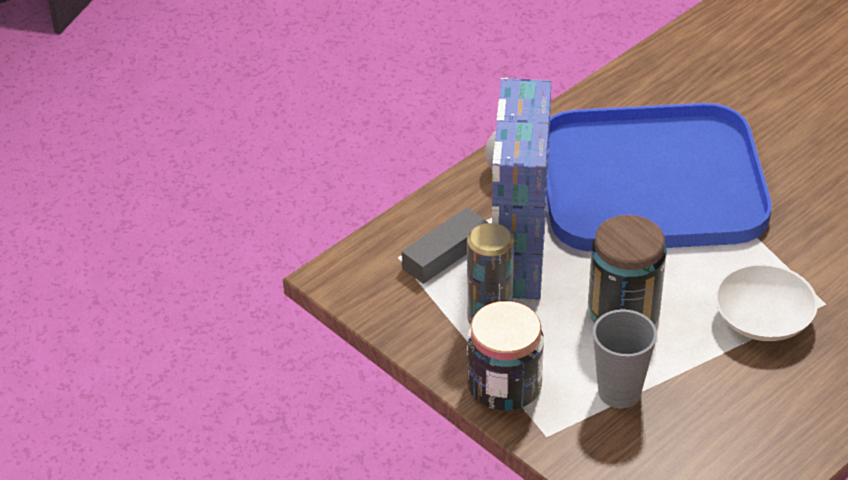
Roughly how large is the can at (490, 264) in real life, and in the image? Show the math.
True size ≈ 9.4 cm
Opposite edges: (490, 223), (490, 303)
Size in the image = 303 - 223 = 80 px
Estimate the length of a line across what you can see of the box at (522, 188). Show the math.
True size ≈ 6.1 cm
Opposite edges: (492, 187), (546, 189)
Size in the image = √((546 - 492)² + (189 - 187)²) = 54 px
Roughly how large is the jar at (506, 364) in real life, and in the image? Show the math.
True size ≈ 12.0 cm
Opposite edges: (506, 302), (506, 409)
Size in the image = 409 - 302 = 107 px
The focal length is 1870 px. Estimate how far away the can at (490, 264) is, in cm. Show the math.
Depth = focal length · true size / size in the image = 1870 · 9.4 / 80 = 219.7 cm
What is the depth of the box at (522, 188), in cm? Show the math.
Depth = focal length · true size / size in the image = 1870 · 6.1 / 54 = 211.2 cm
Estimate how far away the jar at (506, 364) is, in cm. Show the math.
Depth = focal length · true size / size in the image = 1870 · 12.0 / 107 = 209.7 cm
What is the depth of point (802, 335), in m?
2.174
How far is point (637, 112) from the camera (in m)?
2.442
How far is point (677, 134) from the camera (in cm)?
242.8
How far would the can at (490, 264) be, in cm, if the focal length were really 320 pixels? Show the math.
Depth = focal length · true size / size in the image = 320 · 9.4 / 80 = 37.6 cm
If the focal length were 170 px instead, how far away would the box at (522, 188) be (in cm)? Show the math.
Depth = focal length · true size / size in the image = 170 · 6.1 / 54 = 19.2 cm
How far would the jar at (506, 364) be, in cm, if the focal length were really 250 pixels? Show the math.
Depth = focal length · true size / size in the image = 250 · 12.0 / 107 = 28.0 cm
